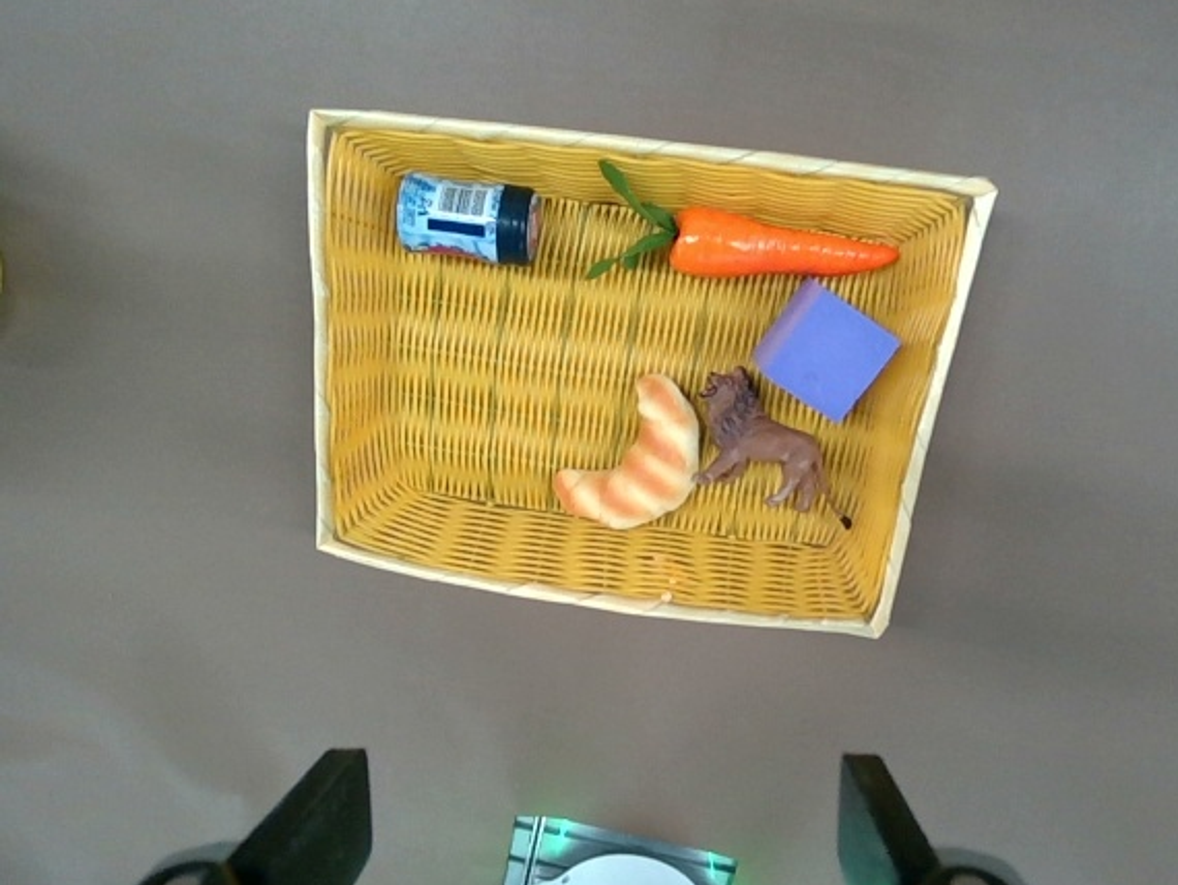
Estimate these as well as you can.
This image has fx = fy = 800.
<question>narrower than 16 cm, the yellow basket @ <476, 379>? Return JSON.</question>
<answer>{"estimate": false}</answer>
